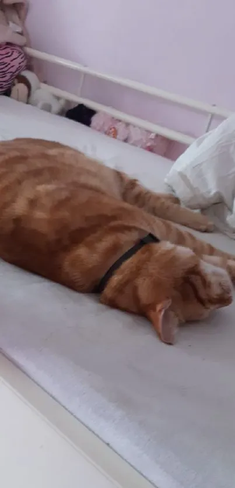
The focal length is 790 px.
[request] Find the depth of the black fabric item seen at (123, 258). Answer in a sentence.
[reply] From the lens, the black fabric item seen at (123, 258) is about 1028 millimeters away.
